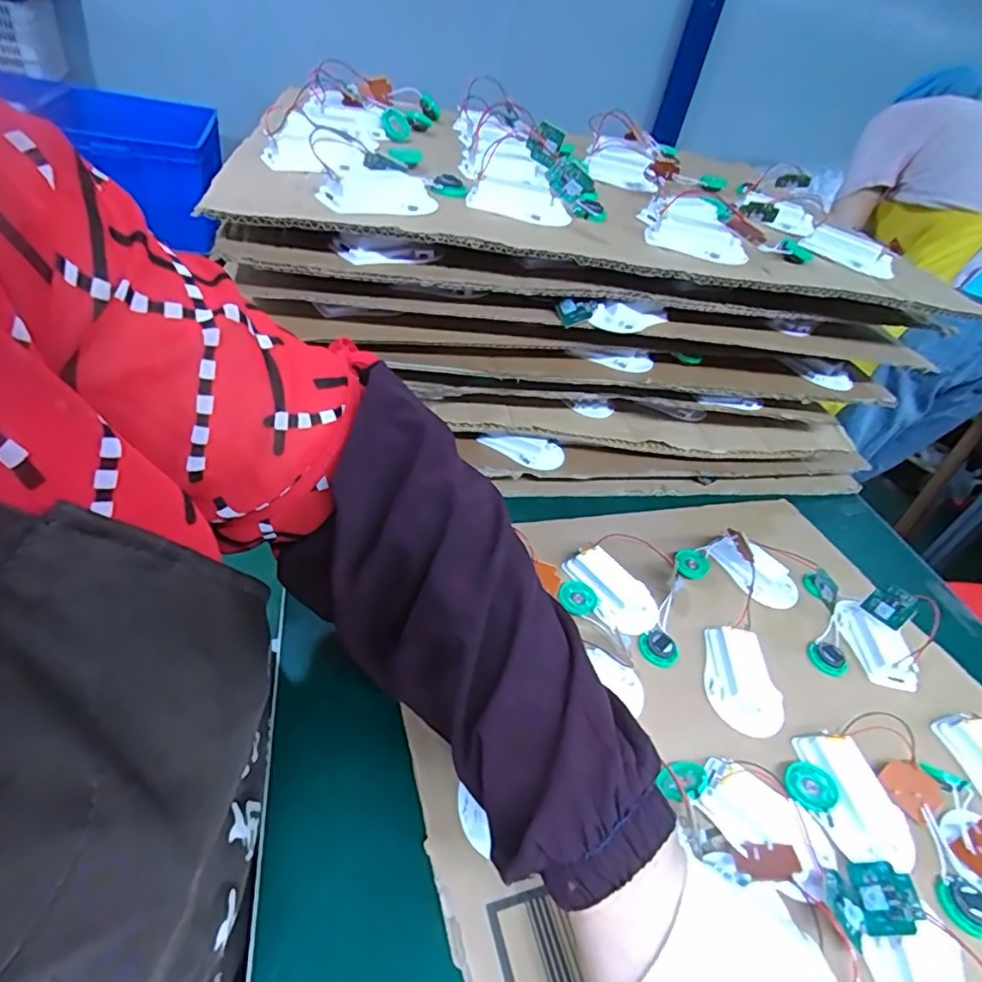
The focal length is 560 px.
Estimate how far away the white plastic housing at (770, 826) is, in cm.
31.2
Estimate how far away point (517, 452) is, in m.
0.50
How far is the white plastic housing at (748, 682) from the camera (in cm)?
39.7
